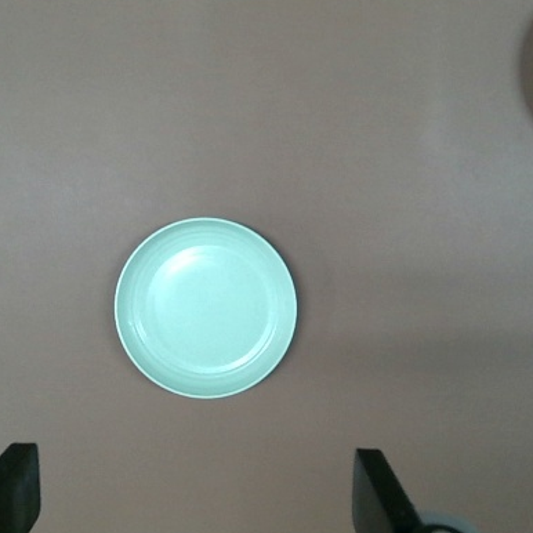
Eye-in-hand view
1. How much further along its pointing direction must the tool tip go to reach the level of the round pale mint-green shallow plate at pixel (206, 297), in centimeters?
44.1 centimeters
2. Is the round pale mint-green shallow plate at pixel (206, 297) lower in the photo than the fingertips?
no
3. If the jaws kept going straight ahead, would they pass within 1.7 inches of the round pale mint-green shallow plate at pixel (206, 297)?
yes
